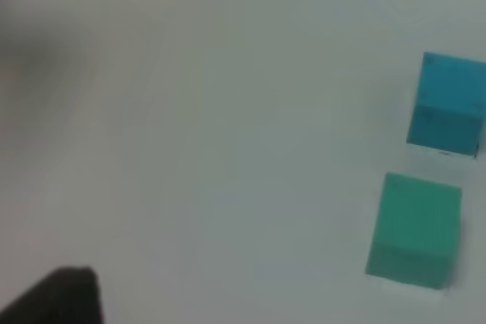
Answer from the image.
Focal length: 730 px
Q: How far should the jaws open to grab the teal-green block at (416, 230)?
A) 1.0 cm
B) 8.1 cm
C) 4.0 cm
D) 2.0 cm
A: C
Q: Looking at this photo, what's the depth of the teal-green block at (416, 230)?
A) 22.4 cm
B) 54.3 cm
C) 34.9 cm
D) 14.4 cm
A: C
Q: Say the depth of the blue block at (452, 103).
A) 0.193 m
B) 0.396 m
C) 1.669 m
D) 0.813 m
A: B
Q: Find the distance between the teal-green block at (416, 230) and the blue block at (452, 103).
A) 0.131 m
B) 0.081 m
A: B
